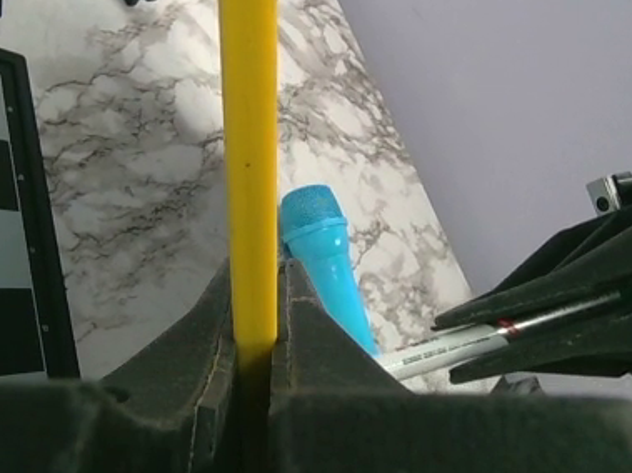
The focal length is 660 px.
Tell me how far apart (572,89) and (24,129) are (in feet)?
2.100

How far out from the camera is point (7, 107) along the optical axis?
0.301 meters

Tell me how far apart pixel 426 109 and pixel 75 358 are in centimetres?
64.5

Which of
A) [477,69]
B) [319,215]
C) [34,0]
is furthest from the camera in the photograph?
[477,69]

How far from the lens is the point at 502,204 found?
810mm

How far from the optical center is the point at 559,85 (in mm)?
761

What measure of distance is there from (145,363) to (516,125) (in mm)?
766

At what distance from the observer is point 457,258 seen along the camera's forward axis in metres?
0.846

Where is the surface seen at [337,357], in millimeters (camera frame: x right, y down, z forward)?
(3, 16, 90)

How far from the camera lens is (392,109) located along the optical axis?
85.8 cm

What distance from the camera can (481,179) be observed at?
0.818 m

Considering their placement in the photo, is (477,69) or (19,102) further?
(477,69)

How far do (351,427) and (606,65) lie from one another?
31.47 inches

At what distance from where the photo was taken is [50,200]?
0.327 meters

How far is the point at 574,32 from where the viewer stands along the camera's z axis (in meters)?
0.745

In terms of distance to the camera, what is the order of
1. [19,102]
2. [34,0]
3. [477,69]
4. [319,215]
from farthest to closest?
[477,69]
[319,215]
[34,0]
[19,102]

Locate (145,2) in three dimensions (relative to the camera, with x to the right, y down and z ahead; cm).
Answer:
(-12.5, -17.3, 46.6)

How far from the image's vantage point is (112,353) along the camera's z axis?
0.325m

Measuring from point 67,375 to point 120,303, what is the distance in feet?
0.224

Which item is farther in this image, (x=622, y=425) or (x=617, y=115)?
(x=617, y=115)

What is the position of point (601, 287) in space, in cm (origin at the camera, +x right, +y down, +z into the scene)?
(8.8, 1.5, 20.5)

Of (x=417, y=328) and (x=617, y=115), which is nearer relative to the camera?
(x=417, y=328)

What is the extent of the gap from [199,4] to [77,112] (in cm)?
20.8
